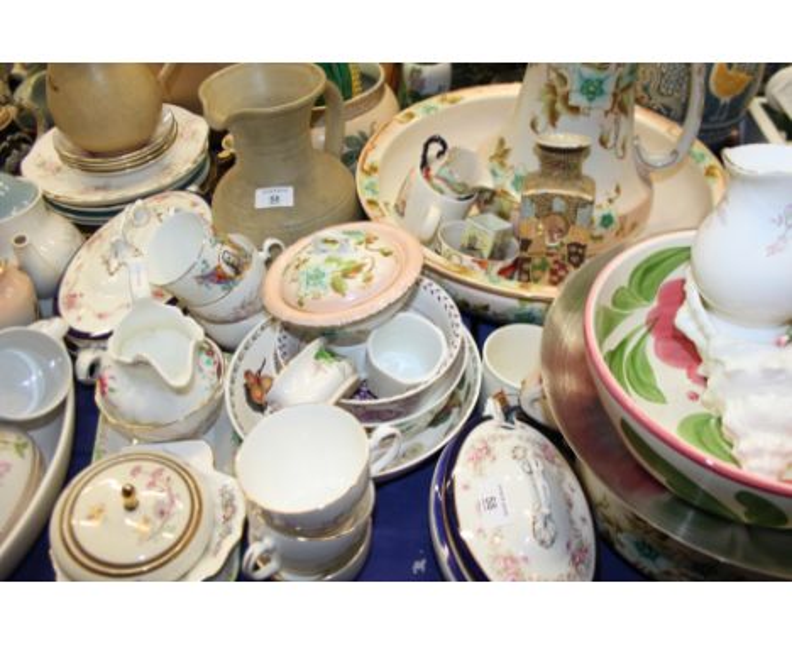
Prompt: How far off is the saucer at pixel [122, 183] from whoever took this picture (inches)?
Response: about 46.3 in

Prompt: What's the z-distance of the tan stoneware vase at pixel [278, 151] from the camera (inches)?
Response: about 40.7 in

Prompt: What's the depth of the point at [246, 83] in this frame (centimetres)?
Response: about 107.2 cm

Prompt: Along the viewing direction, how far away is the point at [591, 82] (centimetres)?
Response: about 99.9 cm

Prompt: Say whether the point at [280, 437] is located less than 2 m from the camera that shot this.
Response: yes

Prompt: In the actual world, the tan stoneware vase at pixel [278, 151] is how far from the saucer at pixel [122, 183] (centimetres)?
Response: about 24.2 cm

